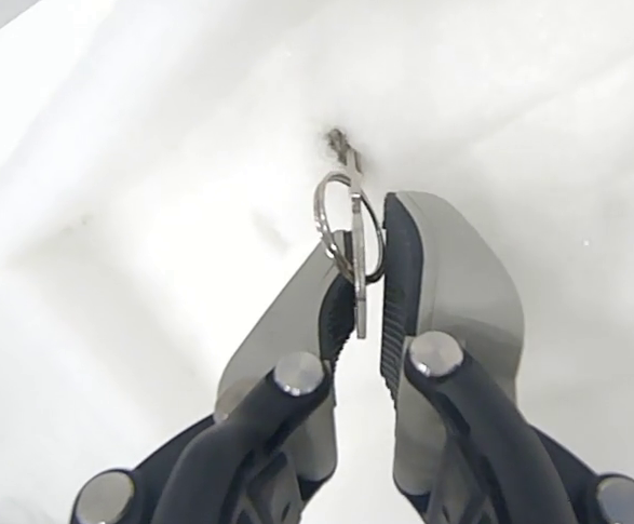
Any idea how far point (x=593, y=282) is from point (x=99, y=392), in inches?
10 in.
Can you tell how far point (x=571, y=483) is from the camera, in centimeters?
7 cm.
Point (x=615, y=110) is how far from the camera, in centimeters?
10 cm.
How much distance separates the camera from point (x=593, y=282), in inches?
5 in.
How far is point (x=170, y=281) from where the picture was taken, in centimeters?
19 cm.
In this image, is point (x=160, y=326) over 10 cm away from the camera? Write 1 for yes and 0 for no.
1
